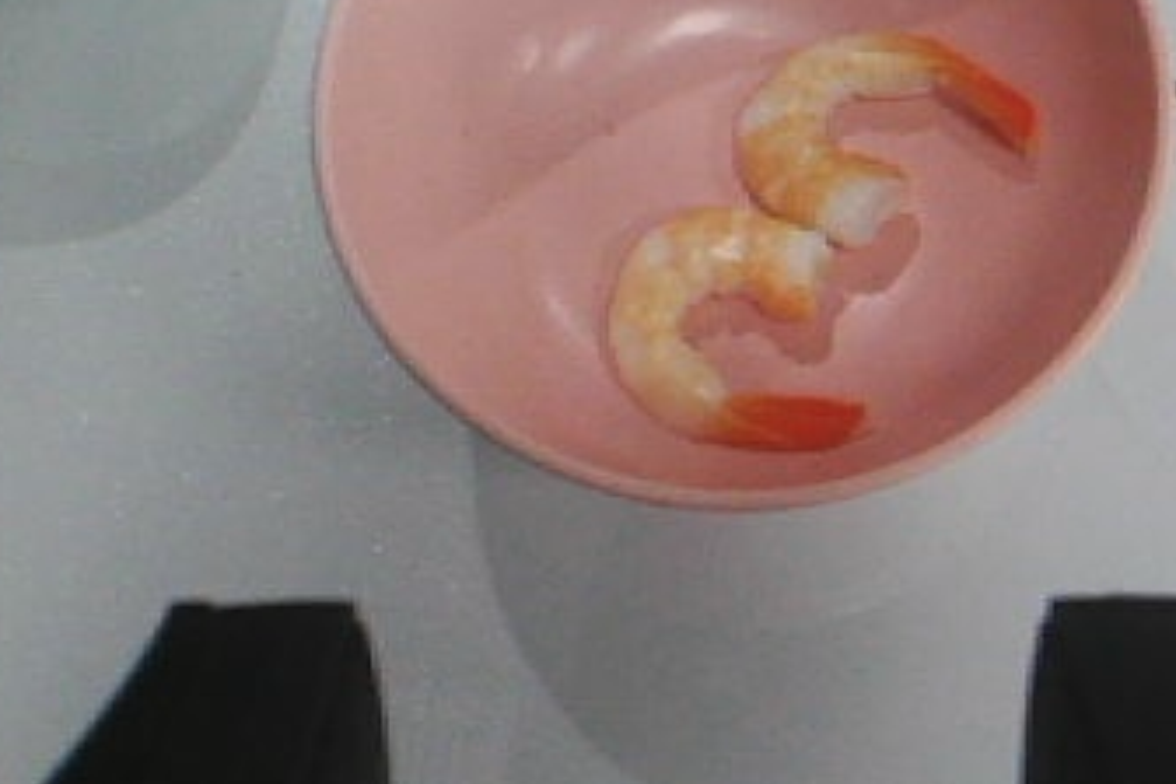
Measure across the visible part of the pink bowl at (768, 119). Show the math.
Real span ≈ 13.4 cm
Endpoints: (316, 119), (1167, 119)
Apparent span = 1167 - 316 = 851 px
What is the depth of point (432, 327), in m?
0.275
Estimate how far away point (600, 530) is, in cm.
31.3
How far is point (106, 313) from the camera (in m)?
0.332
